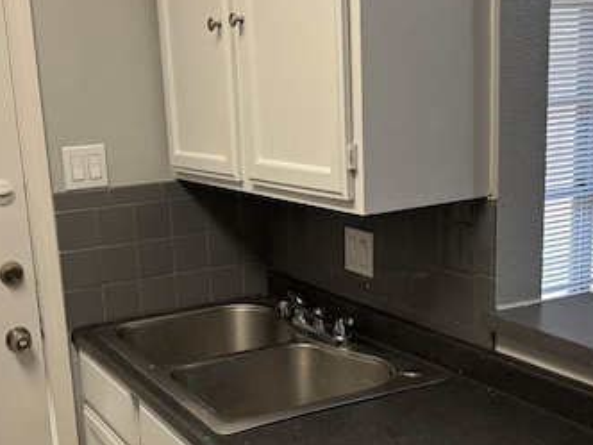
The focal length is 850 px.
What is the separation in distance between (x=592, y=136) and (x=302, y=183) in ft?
6.44

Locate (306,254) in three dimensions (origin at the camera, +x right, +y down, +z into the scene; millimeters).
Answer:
(26, 90, 2356)

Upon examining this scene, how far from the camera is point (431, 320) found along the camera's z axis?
6.24 ft

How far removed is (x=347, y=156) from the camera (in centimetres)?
157

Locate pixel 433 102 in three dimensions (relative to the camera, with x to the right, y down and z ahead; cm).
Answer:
(25, -22, 162)

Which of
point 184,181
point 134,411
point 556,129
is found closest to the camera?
point 134,411

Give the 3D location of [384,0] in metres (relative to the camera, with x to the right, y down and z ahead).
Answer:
(0.15, -0.39, 1.53)

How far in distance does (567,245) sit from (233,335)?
59.9 inches

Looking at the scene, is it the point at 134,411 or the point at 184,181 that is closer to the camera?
the point at 134,411

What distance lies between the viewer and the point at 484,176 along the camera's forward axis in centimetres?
170

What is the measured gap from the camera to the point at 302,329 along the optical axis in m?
2.20

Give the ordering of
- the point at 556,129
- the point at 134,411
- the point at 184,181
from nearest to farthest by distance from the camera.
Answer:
the point at 134,411, the point at 184,181, the point at 556,129

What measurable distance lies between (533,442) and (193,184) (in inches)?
48.4

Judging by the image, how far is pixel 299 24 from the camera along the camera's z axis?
1636 millimetres

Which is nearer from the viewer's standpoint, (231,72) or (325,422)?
(325,422)

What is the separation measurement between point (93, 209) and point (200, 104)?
16.8 inches

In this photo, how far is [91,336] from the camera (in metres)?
2.19

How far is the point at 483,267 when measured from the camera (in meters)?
1.75

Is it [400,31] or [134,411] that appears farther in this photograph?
[134,411]

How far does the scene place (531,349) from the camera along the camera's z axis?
1652mm

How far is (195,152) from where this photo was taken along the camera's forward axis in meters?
2.16

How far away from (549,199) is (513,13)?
66.7 inches

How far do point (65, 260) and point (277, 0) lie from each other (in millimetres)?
941
